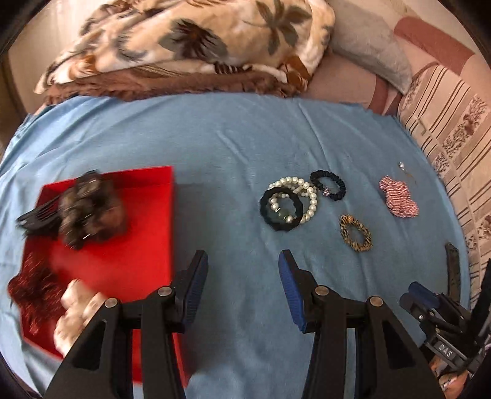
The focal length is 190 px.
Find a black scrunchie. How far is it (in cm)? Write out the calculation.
Location: (278, 226)
Edge pixels: (270, 189), (293, 228)
Size in the image = √((293 − 270)² + (228 − 189)²) = 45 px
Actual size ≈ 5.8 cm
Depth = focal length × actual size ÷ size in the image = 190 × 5.8 ÷ 45 = 24.5 cm
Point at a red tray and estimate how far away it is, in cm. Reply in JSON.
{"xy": [128, 266], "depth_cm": 17.2}
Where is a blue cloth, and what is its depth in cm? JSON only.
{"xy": [227, 146], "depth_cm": 28.4}
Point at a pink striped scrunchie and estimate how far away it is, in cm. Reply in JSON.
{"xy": [399, 203], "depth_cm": 24.3}
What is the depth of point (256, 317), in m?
0.170
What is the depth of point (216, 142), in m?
0.285
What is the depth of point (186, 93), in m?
0.366
